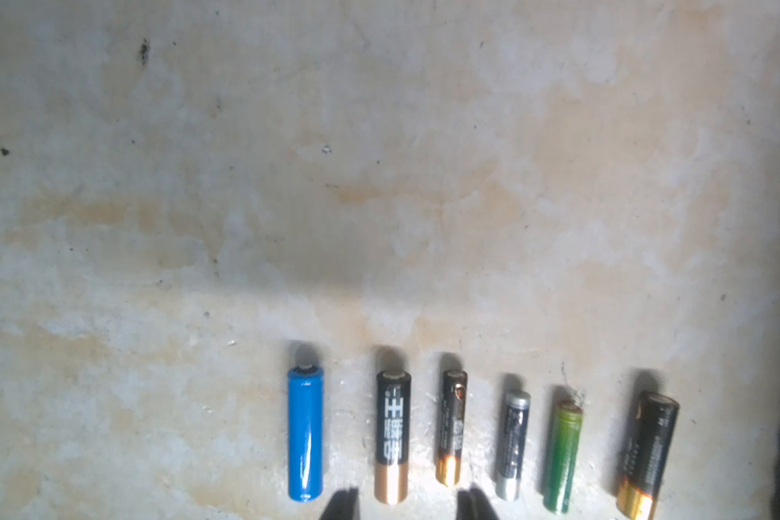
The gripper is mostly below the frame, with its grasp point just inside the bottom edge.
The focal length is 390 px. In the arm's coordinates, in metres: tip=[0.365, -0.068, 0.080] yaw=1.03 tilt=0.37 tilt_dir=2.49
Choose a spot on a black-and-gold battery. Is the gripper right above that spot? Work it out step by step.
Black-and-gold battery: at (452, 401)
Going straight down, the gripper lands at: (412, 413)
Error right in the image ~ 0.015 m
Error up in the image ~ 0.003 m
Image right, in the arm's axes = (cos(yaw), sin(yaw)) = (cos(1.03), sin(1.03)) = (0.515, 0.857)
Image up, in the arm's axes = (-sin(yaw), cos(yaw)) = (-0.857, 0.515)
Move = error right * image right + error up * image up = 0.015 * (0.515, 0.857) + 0.003 * (-0.857, 0.515) = (0.005, 0.014) m
Goal = tip + move = (0.365, -0.068) + (0.005, 0.014) = (0.370, -0.054) m
Distance to move = sqrt(0.005**2 + 0.014**2) = 0.015 m
Lined up (within 0.02 m)? 0.015 < 0.02, so yes
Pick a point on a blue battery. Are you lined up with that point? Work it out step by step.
Blue battery: at (307, 378)
Going straight down, the gripper lands at: (412, 413)
Error right in the image ~ -0.040 m
Error up in the image ~ 0.014 m
Image right, in the arm's axes = (cos(yaw), sin(yaw)) = (cos(1.03), sin(1.03)) = (0.515, 0.857)
Image up, in the arm's axes = (-sin(yaw), cos(yaw)) = (-0.857, 0.515)
Move = error right * image right + error up * image up = -0.040 * (0.515, 0.857) + 0.014 * (-0.857, 0.515) = (-0.033, -0.027) m
Goal = tip + move = (0.365, -0.068) + (-0.033, -0.027) = (0.332, -0.095) m
Distance to move = sqrt((-0.033)**2 + (-0.027)**2) = 0.043 m
Lined up (within 0.02 m)? 0.043 >= 0.02, so no
